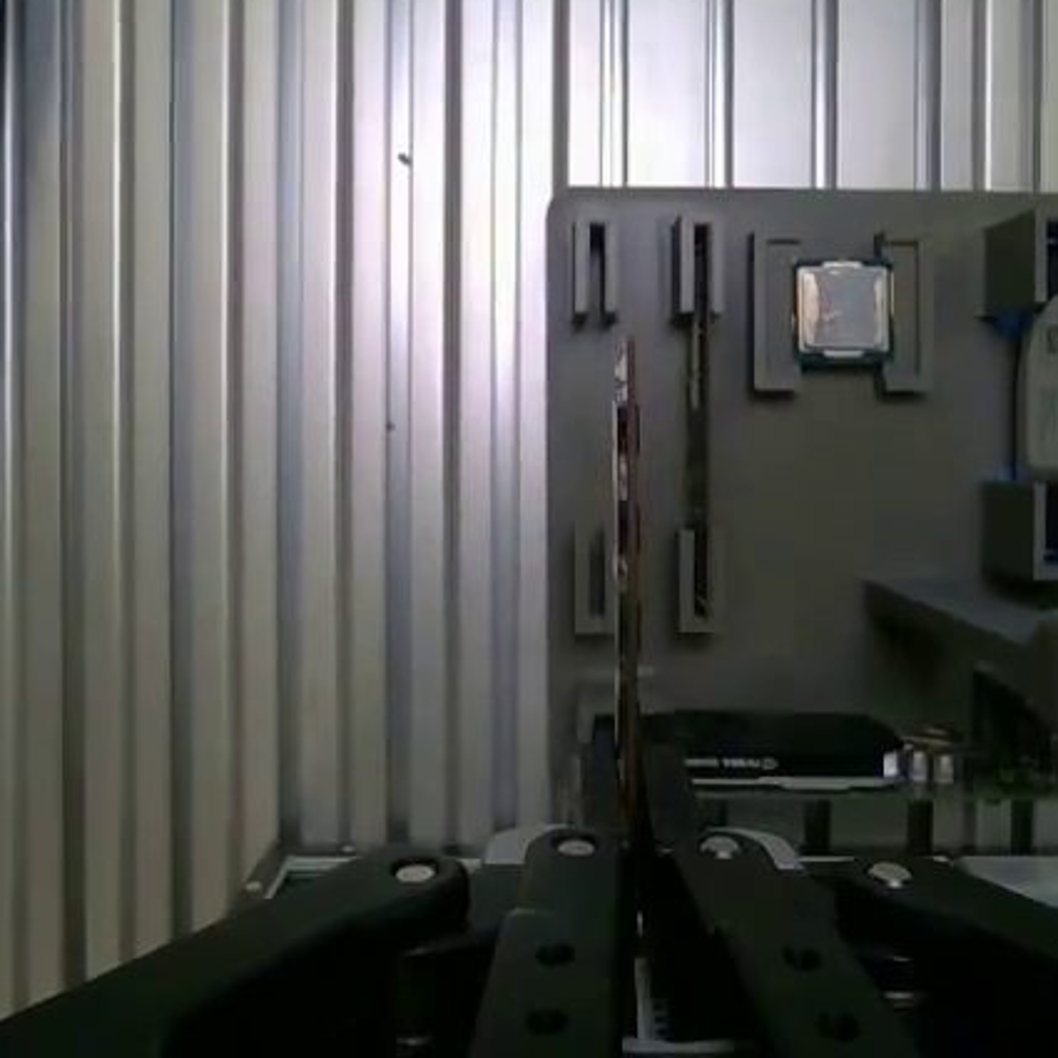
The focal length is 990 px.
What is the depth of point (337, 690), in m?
0.36
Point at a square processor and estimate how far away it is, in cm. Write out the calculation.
Location: (840, 297)
Edge pixels: (843, 260), (843, 364)
Size in pixels = 364 − 260 = 104 px
Actual size ≈ 3.7 cm
Distance from the camera = focal length × actual size ÷ size in pixels = 990 × 3.7 ÷ 104 = 35.2 cm
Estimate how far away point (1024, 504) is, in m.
0.33
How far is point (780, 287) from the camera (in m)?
0.35
